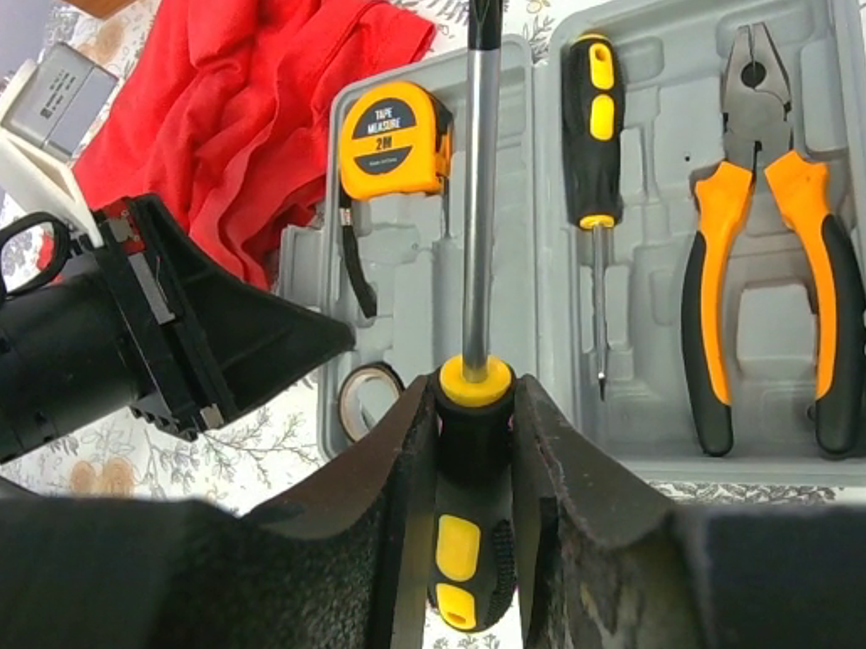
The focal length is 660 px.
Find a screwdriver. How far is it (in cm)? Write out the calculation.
Pixel: (594, 93)
Endpoints: (593, 36), (593, 348)
Apparent span = 348 - 36 = 312 px
Real span ~ 13.4 cm
Distance from the camera = focal length * real span / apparent span = 660 * 13.4 / 312 = 28.3 cm
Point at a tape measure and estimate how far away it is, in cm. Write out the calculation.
Pixel: (396, 147)
Endpoints: (396, 83), (396, 192)
Apparent span = 192 - 83 = 109 px
Real span ~ 5.7 cm
Distance from the camera = focal length * real span / apparent span = 660 * 5.7 / 109 = 34.5 cm
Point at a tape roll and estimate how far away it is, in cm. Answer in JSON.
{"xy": [369, 390], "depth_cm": 32.7}
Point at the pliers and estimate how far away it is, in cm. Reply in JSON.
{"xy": [759, 130], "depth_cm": 24.5}
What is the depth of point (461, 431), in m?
0.135
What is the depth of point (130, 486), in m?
0.431
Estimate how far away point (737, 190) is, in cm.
24.3
